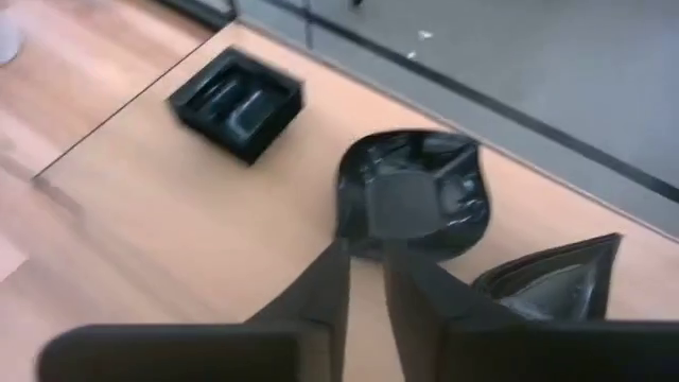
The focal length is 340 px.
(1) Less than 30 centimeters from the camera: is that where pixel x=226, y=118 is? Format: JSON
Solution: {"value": true}
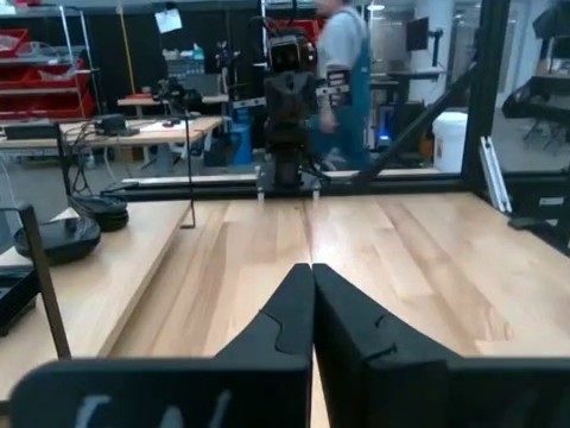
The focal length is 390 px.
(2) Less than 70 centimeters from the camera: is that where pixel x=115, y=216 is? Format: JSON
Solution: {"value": true}
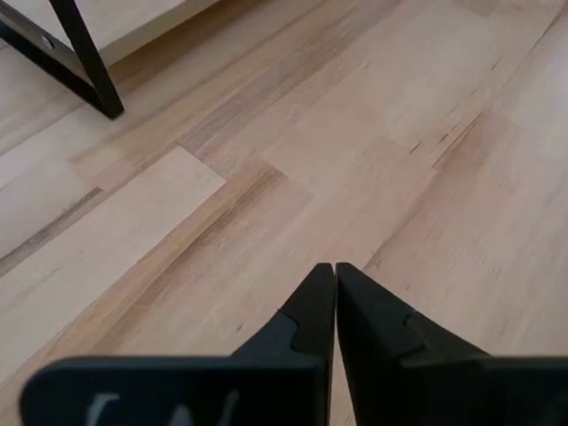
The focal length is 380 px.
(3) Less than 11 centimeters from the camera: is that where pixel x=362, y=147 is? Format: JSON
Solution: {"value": false}
